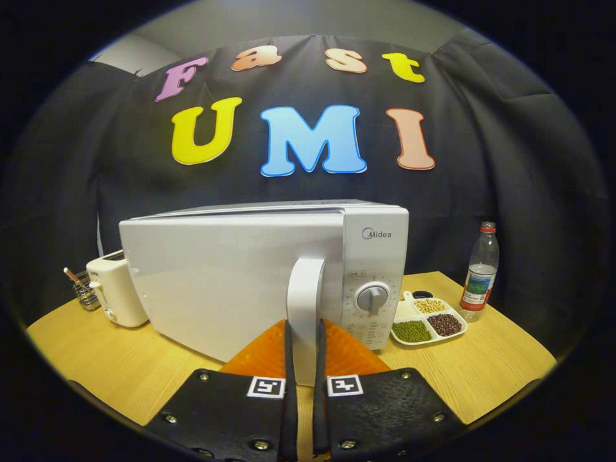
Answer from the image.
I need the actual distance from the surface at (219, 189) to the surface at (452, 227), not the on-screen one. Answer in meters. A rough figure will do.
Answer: That's roughly 0.83 m.
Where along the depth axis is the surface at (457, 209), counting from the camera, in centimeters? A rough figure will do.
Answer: Depth: 63 cm.
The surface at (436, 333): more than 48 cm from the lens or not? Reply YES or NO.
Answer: NO
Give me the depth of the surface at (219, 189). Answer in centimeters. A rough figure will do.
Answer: Estimated at 64 cm.
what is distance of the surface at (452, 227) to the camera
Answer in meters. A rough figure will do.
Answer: The surface at (452, 227) sits about 0.64 m away.
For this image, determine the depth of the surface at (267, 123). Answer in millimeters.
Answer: Around 624 mm.
